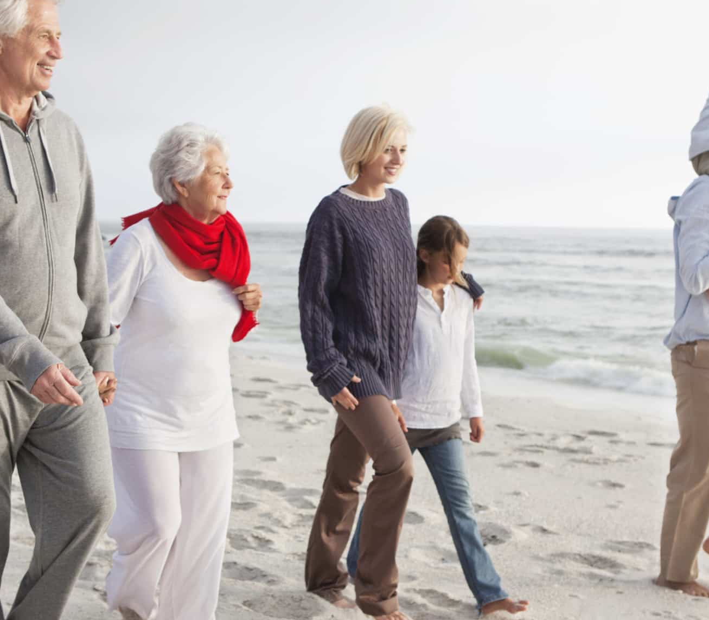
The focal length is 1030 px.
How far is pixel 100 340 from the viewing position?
10.1 ft

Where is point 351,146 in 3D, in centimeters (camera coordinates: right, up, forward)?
(-1, 62, 392)

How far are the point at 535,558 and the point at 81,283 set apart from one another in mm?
2686

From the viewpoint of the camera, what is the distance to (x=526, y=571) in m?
4.60

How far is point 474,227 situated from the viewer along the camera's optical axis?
61.8 metres

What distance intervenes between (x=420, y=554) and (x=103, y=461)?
2245mm

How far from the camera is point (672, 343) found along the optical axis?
4.47m

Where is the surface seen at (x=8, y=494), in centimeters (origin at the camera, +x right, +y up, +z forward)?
(-97, -52, 291)

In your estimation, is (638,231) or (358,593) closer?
(358,593)

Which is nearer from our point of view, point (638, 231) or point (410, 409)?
point (410, 409)

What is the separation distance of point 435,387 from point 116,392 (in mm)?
1242

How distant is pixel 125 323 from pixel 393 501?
119 cm

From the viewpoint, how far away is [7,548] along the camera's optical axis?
9.71 ft

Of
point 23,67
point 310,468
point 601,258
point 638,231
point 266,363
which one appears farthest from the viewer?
point 638,231

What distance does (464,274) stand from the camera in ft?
14.0

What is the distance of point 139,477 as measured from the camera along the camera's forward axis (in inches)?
134

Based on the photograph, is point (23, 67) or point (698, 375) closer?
point (23, 67)

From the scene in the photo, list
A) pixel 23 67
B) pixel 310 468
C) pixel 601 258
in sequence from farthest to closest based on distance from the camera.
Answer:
pixel 601 258, pixel 310 468, pixel 23 67

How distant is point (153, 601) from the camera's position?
3.60m

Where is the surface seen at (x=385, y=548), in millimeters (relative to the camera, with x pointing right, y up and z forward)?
(117, -902, 3897)

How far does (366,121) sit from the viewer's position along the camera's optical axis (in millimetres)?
3904

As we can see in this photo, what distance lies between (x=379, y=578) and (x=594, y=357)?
1077 cm

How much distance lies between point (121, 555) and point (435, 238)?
1666 mm
